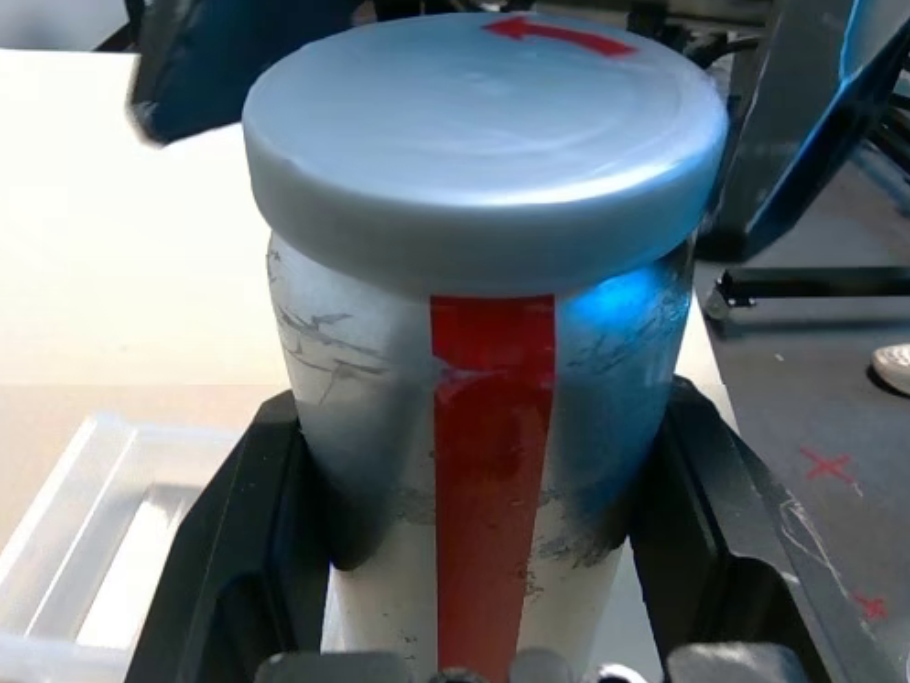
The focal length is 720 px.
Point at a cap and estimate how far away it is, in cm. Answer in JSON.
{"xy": [475, 154], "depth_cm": 6.9}
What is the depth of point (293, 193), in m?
0.069
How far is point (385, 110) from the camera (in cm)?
7.6
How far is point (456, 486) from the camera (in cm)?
8.6
